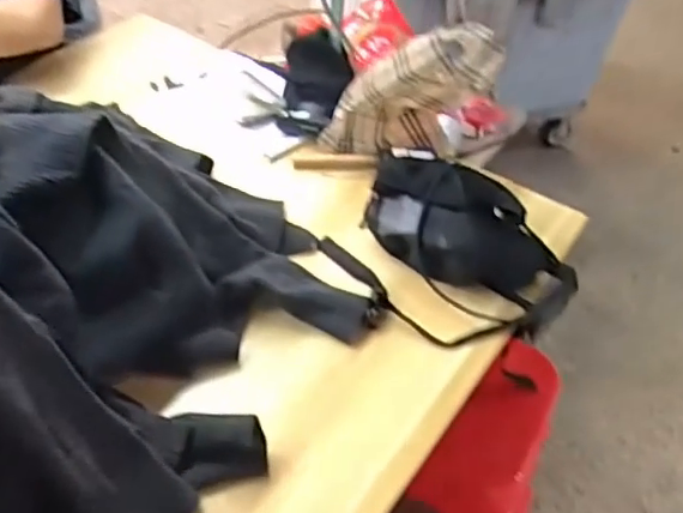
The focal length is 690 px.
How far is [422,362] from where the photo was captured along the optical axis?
33.10 inches

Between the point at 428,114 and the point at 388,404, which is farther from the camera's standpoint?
the point at 428,114

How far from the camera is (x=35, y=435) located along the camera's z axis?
0.549 metres

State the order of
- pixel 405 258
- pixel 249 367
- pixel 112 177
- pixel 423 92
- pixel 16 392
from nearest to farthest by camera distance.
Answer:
pixel 16 392
pixel 112 177
pixel 249 367
pixel 405 258
pixel 423 92

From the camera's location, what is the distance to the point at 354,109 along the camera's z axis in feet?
3.570

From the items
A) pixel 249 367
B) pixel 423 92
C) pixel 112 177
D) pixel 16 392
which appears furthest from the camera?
pixel 423 92

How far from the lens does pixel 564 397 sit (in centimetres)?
156.2

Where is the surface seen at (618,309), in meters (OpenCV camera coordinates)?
(0.880, 0.169, 2.174)

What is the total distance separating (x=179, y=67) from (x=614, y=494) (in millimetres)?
1222

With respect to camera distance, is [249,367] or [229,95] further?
[229,95]

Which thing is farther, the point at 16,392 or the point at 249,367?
the point at 249,367

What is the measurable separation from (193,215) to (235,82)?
468mm

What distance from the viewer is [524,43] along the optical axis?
1.875 meters

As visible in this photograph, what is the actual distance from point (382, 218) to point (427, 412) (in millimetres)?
287

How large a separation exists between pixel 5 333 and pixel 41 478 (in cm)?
12.0

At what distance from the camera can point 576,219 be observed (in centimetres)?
105.5

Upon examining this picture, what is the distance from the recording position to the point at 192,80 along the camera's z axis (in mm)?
1231

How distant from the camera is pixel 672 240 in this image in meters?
2.106

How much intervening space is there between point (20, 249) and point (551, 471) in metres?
1.246

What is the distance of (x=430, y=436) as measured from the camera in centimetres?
77.3

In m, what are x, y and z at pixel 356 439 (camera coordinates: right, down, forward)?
(0.017, 0.202, 0.757)

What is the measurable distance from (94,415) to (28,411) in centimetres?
8.2

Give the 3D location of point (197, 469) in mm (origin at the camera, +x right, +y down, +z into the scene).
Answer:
(-152, 224, 721)
